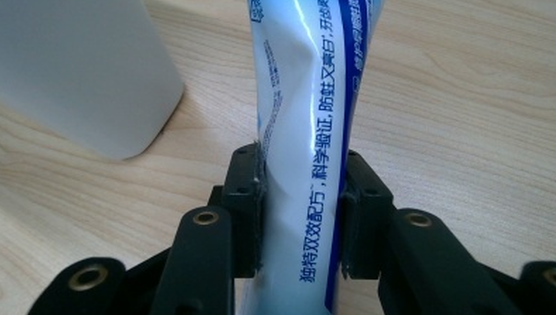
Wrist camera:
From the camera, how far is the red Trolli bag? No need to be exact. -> Can't see any red Trolli bag
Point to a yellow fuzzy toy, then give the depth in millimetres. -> Not in frame
Which has the larger distance to the camera, the spot at (175, 291) or the spot at (273, 136)? -> The spot at (273, 136)
Where in the image do you see the toothpaste tube, and how far from the camera (in millimetres)? -> (309, 132), 72 millimeters
